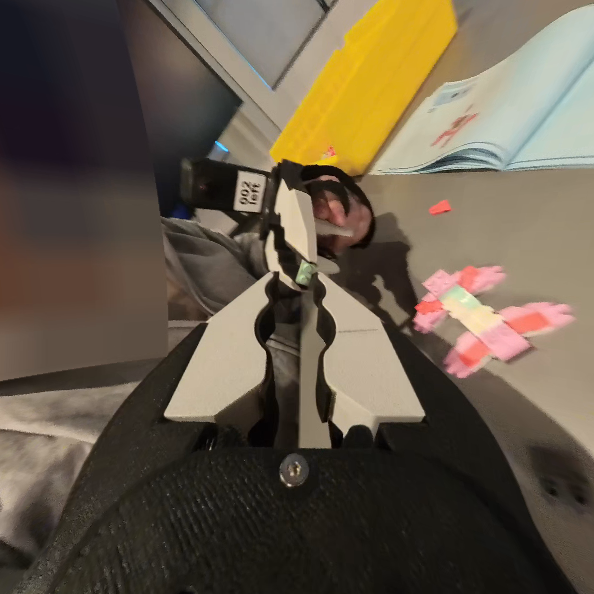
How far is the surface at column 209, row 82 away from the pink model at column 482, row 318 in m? about 1.597 meters
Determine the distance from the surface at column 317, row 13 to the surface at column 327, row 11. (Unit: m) about 0.089 meters
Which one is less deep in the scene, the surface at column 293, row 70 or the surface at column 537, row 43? the surface at column 537, row 43
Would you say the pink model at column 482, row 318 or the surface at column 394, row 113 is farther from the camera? the surface at column 394, row 113
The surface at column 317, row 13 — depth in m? about 2.064 meters
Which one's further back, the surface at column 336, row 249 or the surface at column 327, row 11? the surface at column 327, row 11
